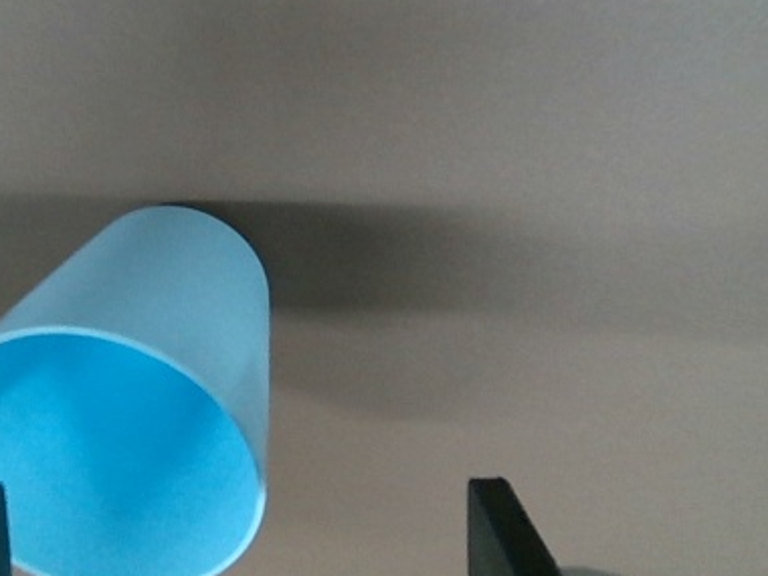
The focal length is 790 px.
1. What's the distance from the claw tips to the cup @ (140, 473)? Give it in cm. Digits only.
5.5
